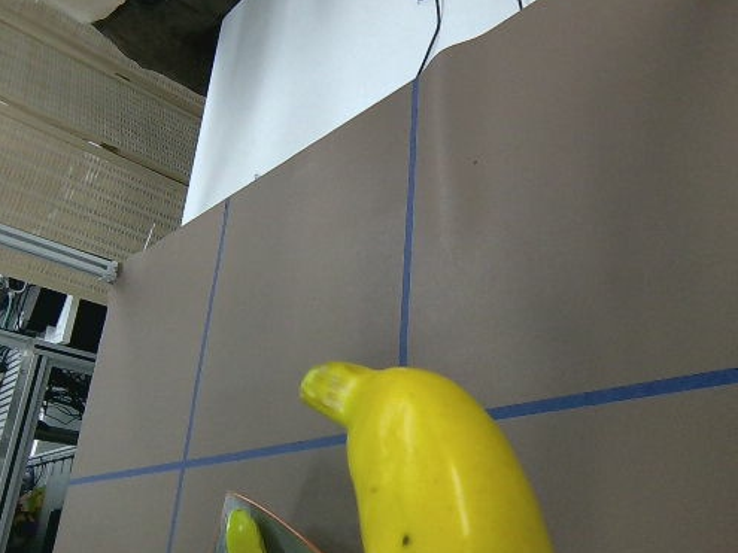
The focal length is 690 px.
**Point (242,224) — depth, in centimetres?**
99.4

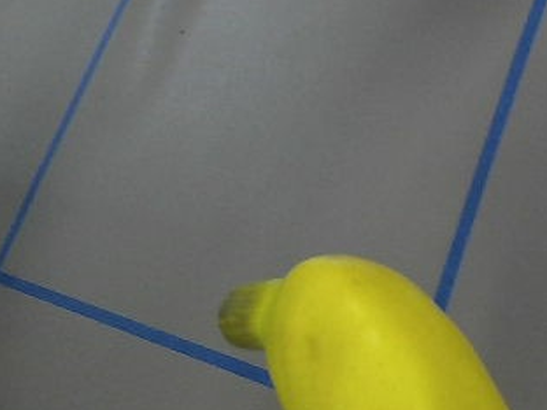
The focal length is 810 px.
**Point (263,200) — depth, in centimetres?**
58.0

